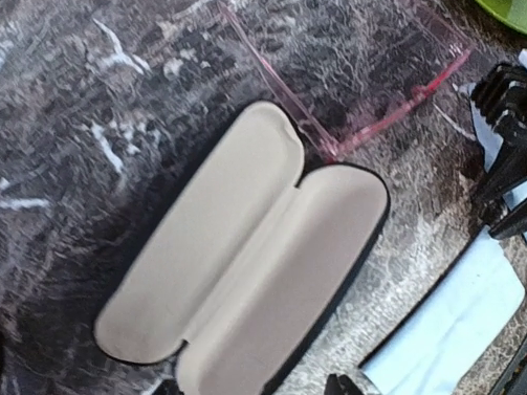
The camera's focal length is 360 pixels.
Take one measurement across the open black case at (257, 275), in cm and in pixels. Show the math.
Actual span ~ 8.9 cm
Opposite edges: (166, 213), (324, 321)
Apparent span = sqrt((324 - 166)**2 + (321 - 213)**2) = 191 px
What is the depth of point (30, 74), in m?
0.23
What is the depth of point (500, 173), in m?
0.20
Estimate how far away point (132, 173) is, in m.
0.22
